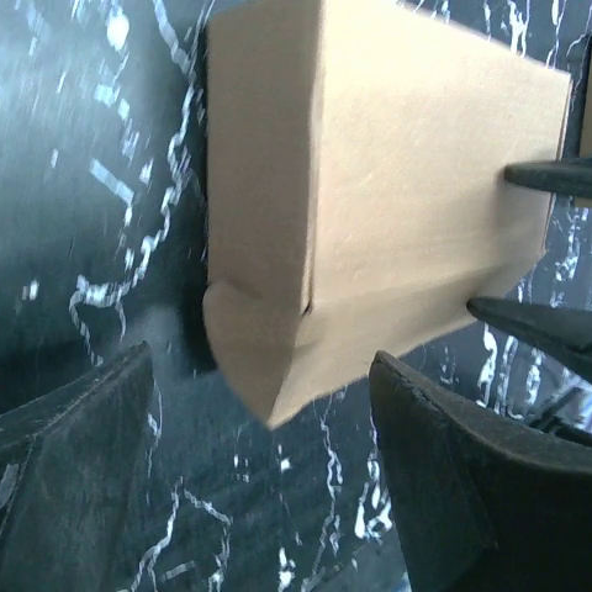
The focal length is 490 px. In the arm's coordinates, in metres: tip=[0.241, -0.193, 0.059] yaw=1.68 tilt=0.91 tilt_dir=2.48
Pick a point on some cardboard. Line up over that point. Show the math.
Cardboard: pixel (369, 120)
Going straight down, the gripper lands at: (179, 325)
Error right in the image ≈ 0.037 m
Error up in the image ≈ 0.072 m
Image right, in the arm's axes = (cos(yaw), sin(yaw)) = (cos(1.68), sin(1.68)) = (-0.109, 0.994)
Image up, in the arm's axes = (-sin(yaw), cos(yaw)) = (-0.994, -0.109)
Move = error right · image right + error up · image up = 0.037 · (-0.109, 0.994) + 0.072 · (-0.994, -0.109) = (-0.076, 0.029) m
Target = tip + move = (0.241, -0.193) + (-0.076, 0.029) = (0.165, -0.164) m
Length of the move = √((-0.076)² + 0.029²) = 0.081 m
Lined up already (within 0.02 m)? 0.081 ≥ 0.02, so no
